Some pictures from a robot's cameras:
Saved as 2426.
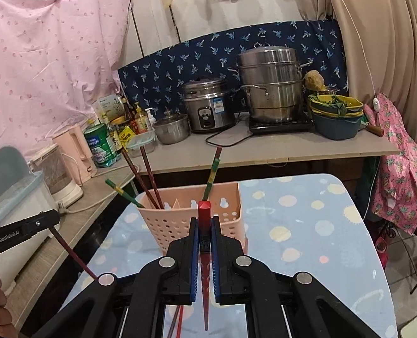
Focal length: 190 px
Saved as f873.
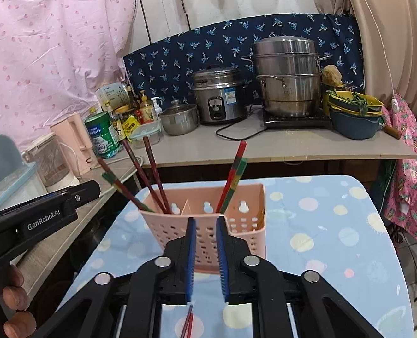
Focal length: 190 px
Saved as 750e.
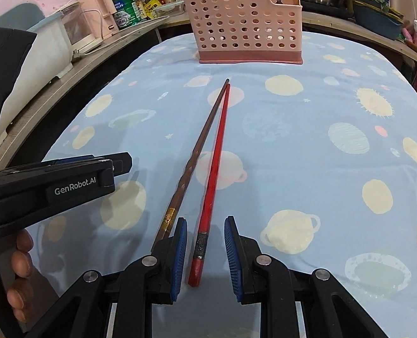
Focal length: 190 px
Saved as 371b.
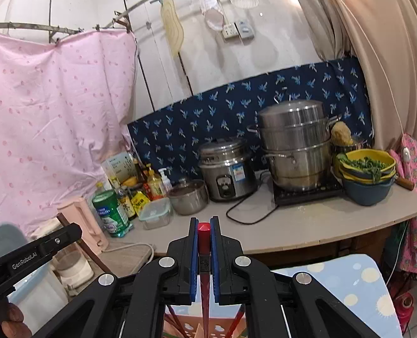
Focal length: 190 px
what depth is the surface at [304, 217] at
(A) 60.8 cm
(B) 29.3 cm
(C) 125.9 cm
(A)

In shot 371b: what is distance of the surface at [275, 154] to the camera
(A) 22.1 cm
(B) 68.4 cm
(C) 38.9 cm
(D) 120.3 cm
(B)

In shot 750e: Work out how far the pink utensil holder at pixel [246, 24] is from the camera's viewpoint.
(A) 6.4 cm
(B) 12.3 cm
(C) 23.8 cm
(C)

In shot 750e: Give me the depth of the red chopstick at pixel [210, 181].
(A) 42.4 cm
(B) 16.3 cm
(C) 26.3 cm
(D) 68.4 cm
(B)

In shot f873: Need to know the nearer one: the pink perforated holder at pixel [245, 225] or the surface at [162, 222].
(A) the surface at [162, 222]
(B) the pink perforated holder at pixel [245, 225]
(A)

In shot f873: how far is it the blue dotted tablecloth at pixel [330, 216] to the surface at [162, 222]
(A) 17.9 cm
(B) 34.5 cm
(B)

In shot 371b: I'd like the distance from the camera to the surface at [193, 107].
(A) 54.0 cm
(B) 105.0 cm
(B)

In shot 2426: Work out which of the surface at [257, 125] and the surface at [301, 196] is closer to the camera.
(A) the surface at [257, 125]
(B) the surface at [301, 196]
(B)

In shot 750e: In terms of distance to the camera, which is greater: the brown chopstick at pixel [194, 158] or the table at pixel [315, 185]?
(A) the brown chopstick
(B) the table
(A)

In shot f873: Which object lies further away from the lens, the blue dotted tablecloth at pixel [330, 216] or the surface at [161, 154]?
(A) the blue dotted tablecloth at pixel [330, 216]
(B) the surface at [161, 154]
(B)

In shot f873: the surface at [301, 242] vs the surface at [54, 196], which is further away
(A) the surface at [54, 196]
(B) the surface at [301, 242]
(B)

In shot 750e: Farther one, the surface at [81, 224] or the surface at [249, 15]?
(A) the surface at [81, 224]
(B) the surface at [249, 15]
(B)

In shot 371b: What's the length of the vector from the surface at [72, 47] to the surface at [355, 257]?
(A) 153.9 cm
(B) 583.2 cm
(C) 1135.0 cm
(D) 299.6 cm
(A)

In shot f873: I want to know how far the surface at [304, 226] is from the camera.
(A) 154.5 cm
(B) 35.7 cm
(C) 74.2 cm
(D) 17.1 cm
(B)

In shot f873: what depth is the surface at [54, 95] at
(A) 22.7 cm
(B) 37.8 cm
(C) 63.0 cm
(C)

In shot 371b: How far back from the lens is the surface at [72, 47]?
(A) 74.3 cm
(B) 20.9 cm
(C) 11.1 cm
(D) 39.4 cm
(A)

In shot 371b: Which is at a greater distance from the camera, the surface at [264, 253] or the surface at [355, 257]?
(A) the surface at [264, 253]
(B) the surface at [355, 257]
(A)

